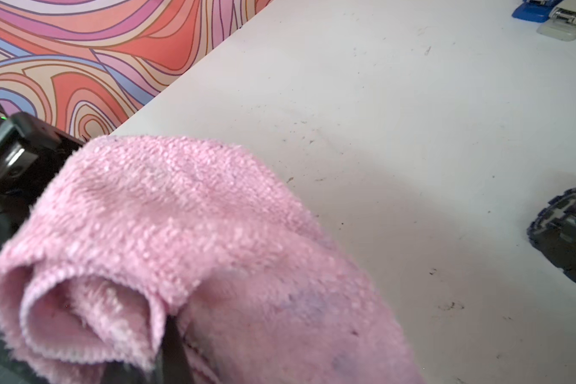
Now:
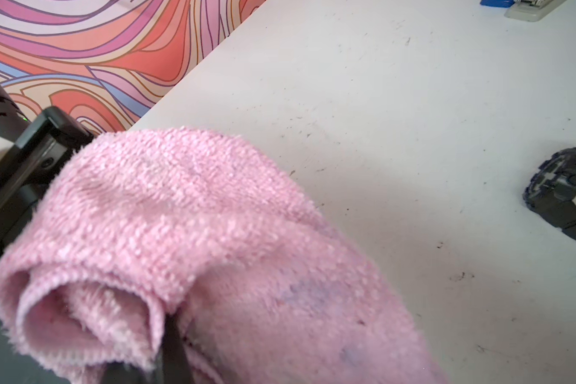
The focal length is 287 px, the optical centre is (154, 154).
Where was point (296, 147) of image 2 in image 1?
[297, 153]
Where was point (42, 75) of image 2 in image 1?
[44, 56]
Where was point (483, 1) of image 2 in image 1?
[515, 14]
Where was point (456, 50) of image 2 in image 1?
[479, 65]
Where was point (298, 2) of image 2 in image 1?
out of view
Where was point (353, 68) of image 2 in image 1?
[367, 74]
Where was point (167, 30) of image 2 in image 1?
[176, 16]
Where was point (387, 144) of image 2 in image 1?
[392, 159]
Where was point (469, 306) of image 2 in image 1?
[455, 338]
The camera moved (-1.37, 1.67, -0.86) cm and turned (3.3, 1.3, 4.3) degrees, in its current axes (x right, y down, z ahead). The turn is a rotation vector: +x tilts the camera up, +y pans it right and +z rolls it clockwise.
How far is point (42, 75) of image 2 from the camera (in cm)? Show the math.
In image 1: (44, 56)
Lens distortion: small, but non-square pixels can throw off triangulation
Depth ~ 55.9 cm
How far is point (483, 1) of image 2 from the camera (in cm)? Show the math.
In image 1: (515, 14)
Lens distortion: small, but non-square pixels can throw off triangulation
Depth ~ 39.5 cm
